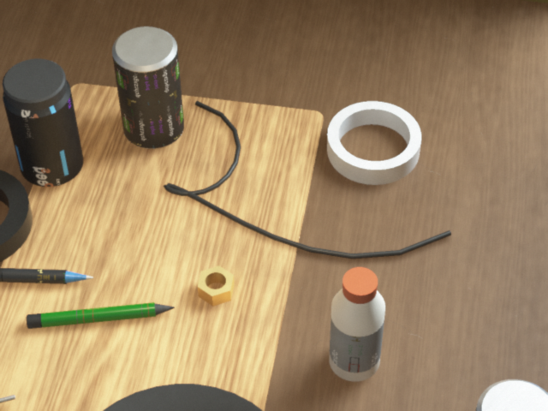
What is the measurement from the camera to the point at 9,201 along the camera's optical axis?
4.173 ft

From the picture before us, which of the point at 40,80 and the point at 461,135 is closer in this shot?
the point at 40,80

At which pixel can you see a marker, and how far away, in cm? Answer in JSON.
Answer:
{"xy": [40, 276], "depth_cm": 122.6}

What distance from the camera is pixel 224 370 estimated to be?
1170 mm

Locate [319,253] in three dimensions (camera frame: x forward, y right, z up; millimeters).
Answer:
(1253, 45, -47)

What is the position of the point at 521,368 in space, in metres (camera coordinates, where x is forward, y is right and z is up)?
(1.171, 0.229, -0.151)

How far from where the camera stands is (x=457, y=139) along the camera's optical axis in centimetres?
135.7

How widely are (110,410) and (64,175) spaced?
288 mm

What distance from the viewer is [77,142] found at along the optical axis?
1.29m

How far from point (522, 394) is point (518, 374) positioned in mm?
157

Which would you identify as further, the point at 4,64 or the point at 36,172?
the point at 4,64

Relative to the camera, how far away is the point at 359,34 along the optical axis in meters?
1.47

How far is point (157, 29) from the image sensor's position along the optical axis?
1290mm

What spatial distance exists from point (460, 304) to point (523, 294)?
6.4 cm

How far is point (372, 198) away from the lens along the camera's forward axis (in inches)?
51.39

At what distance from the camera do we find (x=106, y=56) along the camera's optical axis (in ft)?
4.74

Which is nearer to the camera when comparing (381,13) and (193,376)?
(193,376)

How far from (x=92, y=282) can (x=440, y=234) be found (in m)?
0.35
